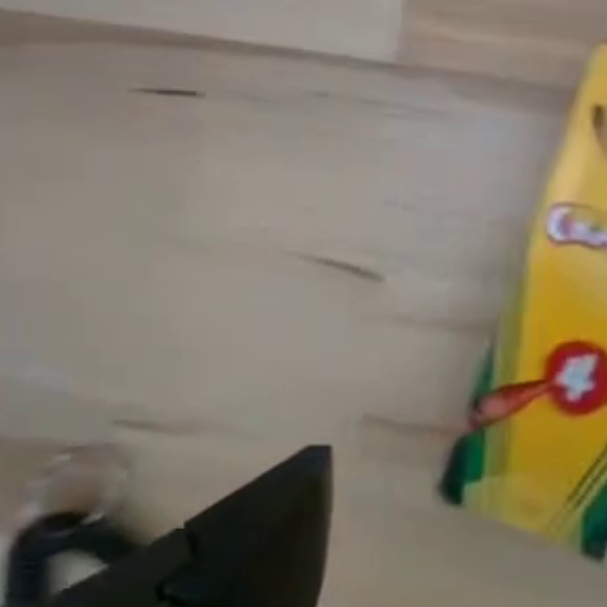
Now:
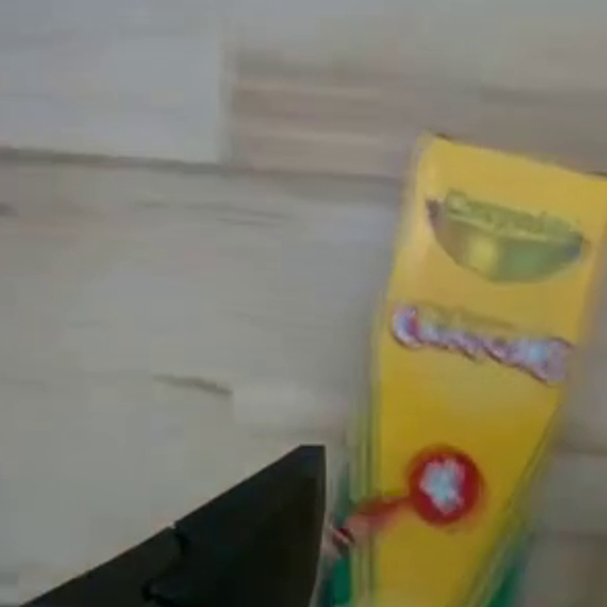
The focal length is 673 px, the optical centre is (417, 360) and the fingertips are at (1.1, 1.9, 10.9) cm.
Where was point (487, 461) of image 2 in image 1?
out of view
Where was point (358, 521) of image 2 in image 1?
[495, 405]
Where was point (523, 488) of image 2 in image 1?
out of view
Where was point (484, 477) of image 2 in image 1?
out of view
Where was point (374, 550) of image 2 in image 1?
[508, 432]
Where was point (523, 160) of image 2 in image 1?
out of view
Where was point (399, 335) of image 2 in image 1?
[552, 235]
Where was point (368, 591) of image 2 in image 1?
[498, 470]
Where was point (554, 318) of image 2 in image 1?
out of view
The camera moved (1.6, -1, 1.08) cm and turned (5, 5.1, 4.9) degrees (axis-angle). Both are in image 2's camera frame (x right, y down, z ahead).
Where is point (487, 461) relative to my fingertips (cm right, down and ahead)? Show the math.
Match in image 1: out of view, so can't triangulate
Estimated depth ≈ 12.2 cm
Right of the camera = (x - centre x) × depth / focal length = (487 - 417) × 12.2 / 673 = 1.3 cm
Down from the camera = (y - centre y) × depth / focal length = (461 - 360) × 12.2 / 673 = 1.8 cm
From the fingertips = (right, down, depth) - fingertips = (1.3, 1.8, 12.2) - (1.1, 1.9, 10.9) = (0.2, -0.1, 1.3) cm
Is that point where the fingertips would close? maybe
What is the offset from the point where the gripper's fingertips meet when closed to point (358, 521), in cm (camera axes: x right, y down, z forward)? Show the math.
Match in image 1: (495, 405)
Lens distortion: small
With the camera's turn undone = (495, 405) rotated by (-5, -5.1, -4.9) degrees = (441, 460)
Shift in x = 441 - 358 = 83 px
Pixels from centre = 441 - 417 = 24 px
Depth = (focal length × move right - pixels from centre × move ahead) / shift = (673 × 1.6 - 24 × 1.08) / 83 = (1076.8 - 25.92) / 83 = 1050.88 / 83 = 12.7 cm
Right of the camera = (x - centre x) × depth / focal length = (358 - 417) × 12.7 / 673 = -1.1 cm
Down from the camera = (y - centre y) × depth / focal length = (521 - 360) × 12.7 / 673 = 3.0 cm
From the fingertips = (right, down, depth) - fingertips = (-1.1, 3.0, 12.7) - (1.1, 1.9, 10.9) = (-2.2, 1.1, 1.8) cm
Is that point where the fingertips would close? maybe
